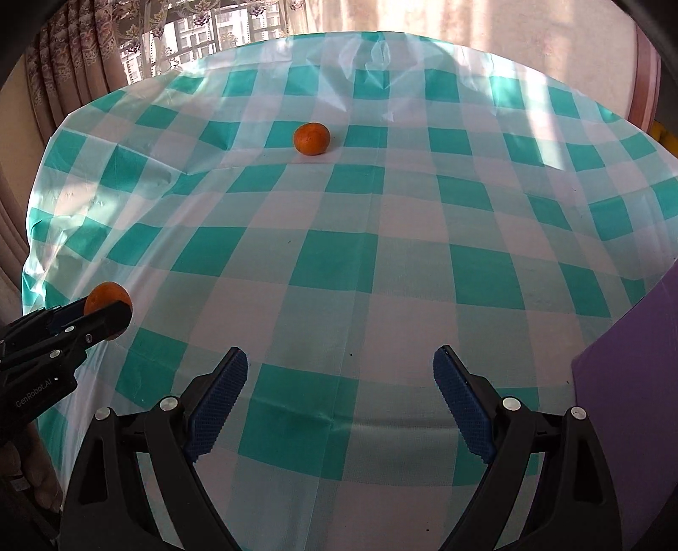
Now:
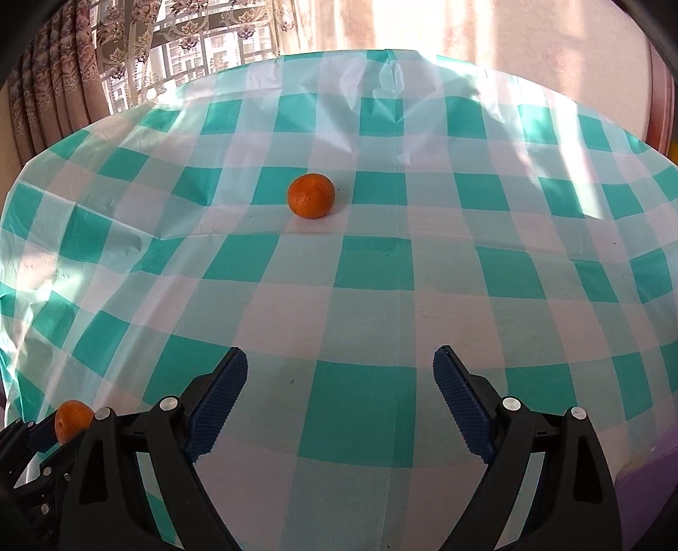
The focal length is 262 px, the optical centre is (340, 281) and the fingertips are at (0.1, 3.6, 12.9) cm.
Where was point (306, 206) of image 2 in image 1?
[307, 143]
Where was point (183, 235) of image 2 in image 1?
[207, 170]
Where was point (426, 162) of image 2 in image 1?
[407, 119]
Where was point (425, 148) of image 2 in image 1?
[406, 108]
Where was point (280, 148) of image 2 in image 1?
[289, 107]
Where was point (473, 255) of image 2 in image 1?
[434, 181]
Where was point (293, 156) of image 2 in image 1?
[299, 113]
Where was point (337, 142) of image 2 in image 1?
[335, 103]
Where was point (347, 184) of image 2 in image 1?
[341, 133]
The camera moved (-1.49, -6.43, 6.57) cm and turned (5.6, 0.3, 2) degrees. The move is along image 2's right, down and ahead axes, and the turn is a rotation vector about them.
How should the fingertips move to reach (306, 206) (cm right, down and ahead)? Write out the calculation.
Same point in image 1: (307, 143)
Lens distortion: too large to triangulate
Depth ~ 22.3 cm
Right of the camera ~ -3.1 cm
Down from the camera ~ -6.6 cm
From the fingertips = (right, down, depth) - fingertips = (-3.1, -6.6, 22.3) - (0.1, 3.6, 12.9) = (-3.2, -10.2, 9.4) cm
Between the fingers? no
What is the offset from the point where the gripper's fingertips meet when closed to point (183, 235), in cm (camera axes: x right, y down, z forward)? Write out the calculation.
Same point in image 1: (207, 170)
Lens distortion: too large to triangulate
Depth ~ 24.5 cm
Right of the camera ~ -17.2 cm
Down from the camera ~ -5.0 cm
From the fingertips = (right, down, depth) - fingertips = (-17.2, -5.0, 24.5) - (0.1, 3.6, 12.9) = (-17.3, -8.6, 11.6) cm
Between the fingers? no
